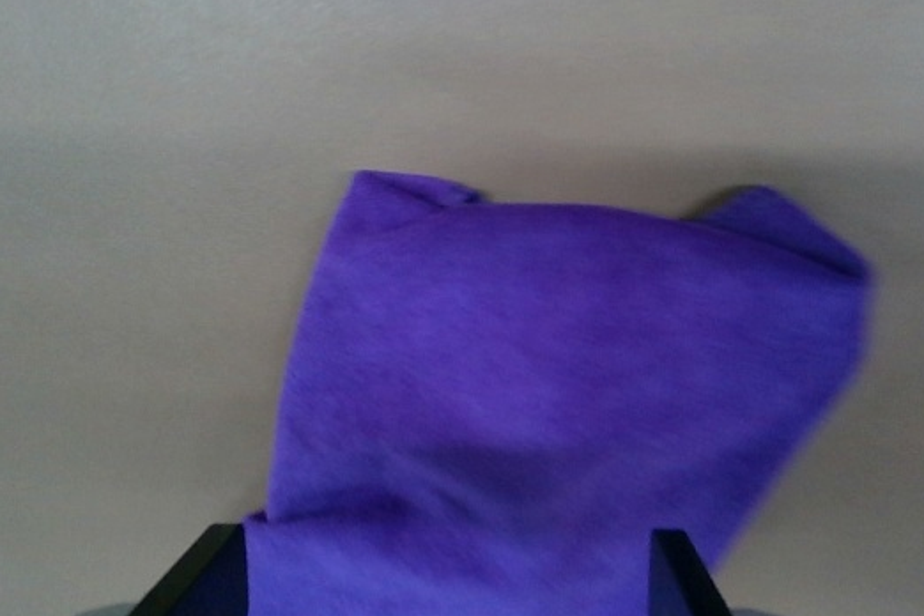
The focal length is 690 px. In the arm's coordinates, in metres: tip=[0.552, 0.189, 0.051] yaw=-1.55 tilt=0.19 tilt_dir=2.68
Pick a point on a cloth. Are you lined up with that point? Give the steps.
Cloth: at (528, 386)
Where the gripper would land: (473, 456)
Offset right in the picture ≈ 0.016 m
Offset up in the picture ≈ 0.023 m
Picture right, in the arm's axes = (cos(yaw), sin(yaw)) = (cos(-1.55), sin(-1.55)) = (0.021, -1.000)
Picture up, in the arm's axes = (-sin(yaw), cos(yaw)) = (1.000, 0.021)
Move = offset right × picture right + offset up × picture up = 0.016 × (0.021, -1.000) + 0.023 × (1.000, 0.021) = (0.023, -0.016) m
Target = tip + move = (0.552, 0.189) + (0.023, -0.016) = (0.575, 0.173) m
Distance to move = √(0.023² + (-0.016)²) = 0.028 m
Lined up (within 0.02 m)? 0.028 ≥ 0.02, so no
